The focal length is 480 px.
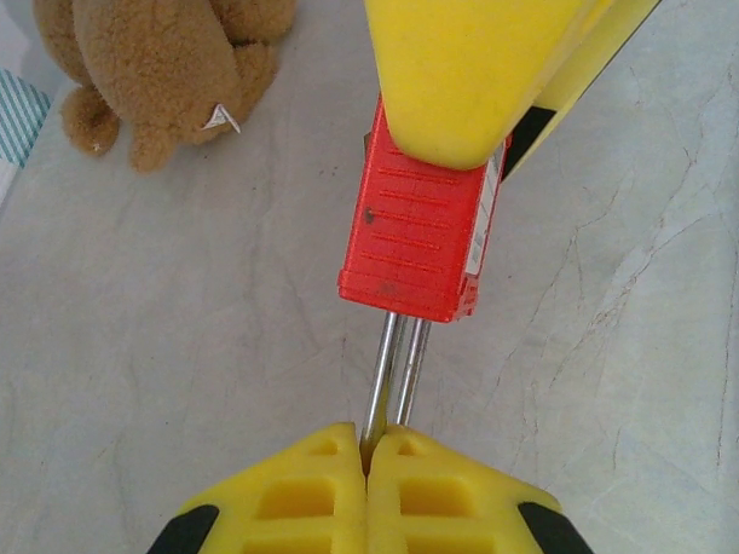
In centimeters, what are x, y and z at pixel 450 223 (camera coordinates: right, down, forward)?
(1.3, -0.9, 7.6)

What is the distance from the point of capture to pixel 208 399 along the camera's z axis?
1.015 ft

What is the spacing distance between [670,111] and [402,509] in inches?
10.52

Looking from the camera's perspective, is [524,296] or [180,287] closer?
[524,296]

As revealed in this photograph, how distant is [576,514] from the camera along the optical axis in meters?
0.21

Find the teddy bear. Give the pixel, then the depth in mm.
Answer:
[163,68], 306 mm

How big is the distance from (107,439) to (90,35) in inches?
10.79

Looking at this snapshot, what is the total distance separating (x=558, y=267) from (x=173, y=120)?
0.893 feet

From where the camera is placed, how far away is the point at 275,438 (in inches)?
11.10

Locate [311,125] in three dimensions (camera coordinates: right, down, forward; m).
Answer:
(-0.043, -0.111, 0.348)

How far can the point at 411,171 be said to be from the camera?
0.08 m

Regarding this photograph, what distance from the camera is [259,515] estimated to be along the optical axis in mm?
64

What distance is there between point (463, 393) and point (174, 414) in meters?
0.20

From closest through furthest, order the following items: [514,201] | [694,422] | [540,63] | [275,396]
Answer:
[540,63] < [694,422] < [514,201] < [275,396]

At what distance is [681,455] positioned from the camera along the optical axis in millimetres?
204

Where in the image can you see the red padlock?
[417, 231]

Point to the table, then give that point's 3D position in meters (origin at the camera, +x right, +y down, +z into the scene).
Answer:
(163,346), at (-0.148, 0.050, 0.338)

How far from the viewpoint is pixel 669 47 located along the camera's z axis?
26.0 centimetres

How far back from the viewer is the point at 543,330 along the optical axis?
0.24m

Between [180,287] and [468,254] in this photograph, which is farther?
[180,287]
